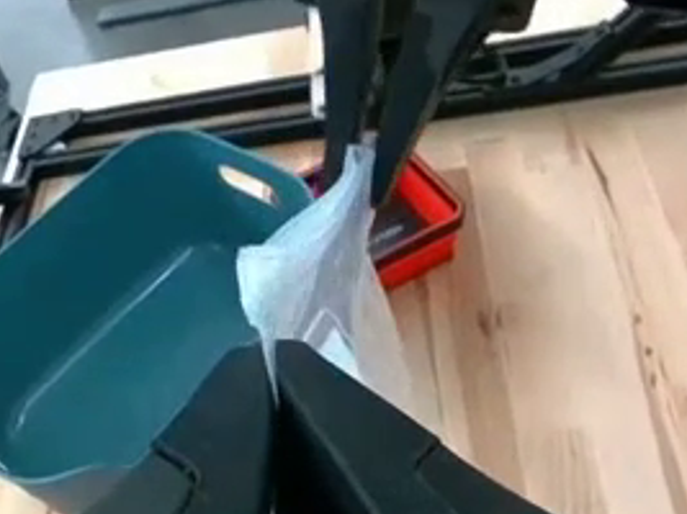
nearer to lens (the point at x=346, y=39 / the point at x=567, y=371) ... the point at x=346, y=39
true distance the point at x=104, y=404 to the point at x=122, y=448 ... 4.4 cm
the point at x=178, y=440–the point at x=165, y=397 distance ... 56.9 cm
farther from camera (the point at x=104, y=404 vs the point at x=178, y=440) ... the point at x=104, y=404
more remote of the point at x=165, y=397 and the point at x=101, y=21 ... the point at x=101, y=21
